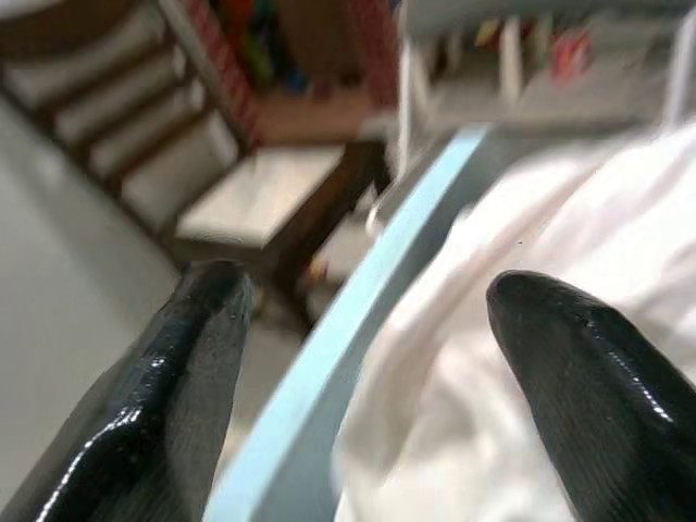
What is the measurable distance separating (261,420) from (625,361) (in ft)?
0.65

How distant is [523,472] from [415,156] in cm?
79.4

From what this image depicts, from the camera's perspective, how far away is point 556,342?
0.258 feet

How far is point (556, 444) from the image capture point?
0.261 ft

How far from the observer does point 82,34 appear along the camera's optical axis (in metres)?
0.86

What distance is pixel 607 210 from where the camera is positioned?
12.1 centimetres

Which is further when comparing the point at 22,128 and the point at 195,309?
the point at 22,128

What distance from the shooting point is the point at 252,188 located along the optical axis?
0.95 meters

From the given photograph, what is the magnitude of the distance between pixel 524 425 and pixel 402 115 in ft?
2.69

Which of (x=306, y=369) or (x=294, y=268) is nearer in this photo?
(x=306, y=369)

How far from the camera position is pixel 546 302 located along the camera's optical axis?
79 millimetres

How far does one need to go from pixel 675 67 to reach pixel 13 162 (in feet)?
3.66

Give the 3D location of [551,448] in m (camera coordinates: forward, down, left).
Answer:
(0.081, 0.034, -0.036)

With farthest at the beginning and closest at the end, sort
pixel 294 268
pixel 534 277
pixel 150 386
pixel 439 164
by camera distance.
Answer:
pixel 294 268 > pixel 439 164 > pixel 534 277 > pixel 150 386

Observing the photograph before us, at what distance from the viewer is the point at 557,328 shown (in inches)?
3.05

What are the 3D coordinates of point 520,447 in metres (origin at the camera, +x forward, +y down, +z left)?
(0.099, 0.041, -0.037)

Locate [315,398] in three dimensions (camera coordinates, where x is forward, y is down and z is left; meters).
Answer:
(0.236, 0.072, 0.022)

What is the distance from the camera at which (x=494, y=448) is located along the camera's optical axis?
10.2 cm

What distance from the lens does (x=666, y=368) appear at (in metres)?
0.06

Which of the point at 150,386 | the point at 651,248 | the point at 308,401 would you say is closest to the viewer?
the point at 150,386

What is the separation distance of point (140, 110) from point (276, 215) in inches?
16.64

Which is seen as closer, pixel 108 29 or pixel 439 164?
pixel 439 164

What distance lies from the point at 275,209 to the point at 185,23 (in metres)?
0.52
